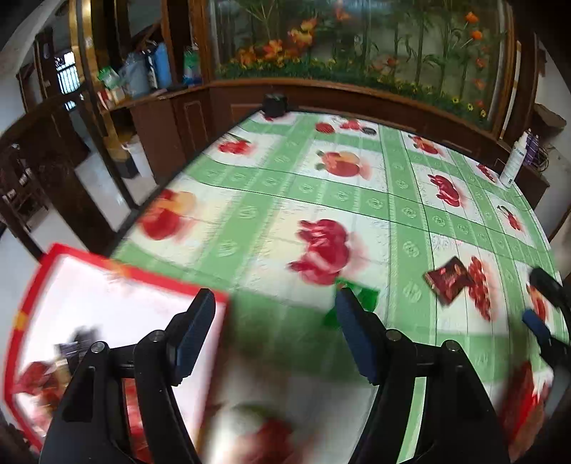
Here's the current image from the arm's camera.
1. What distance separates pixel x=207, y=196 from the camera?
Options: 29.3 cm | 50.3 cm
29.3 cm
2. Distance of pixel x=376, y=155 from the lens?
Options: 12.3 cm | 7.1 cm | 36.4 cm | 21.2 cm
36.4 cm
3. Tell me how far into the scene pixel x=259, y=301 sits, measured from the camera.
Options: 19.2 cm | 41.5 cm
19.2 cm
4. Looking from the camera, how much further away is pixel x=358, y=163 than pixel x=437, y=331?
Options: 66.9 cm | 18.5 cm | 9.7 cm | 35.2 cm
18.5 cm
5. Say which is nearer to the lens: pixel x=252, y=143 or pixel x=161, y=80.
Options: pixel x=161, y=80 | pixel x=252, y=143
pixel x=252, y=143
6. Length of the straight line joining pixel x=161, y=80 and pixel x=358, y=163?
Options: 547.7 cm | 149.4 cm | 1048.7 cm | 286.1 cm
149.4 cm
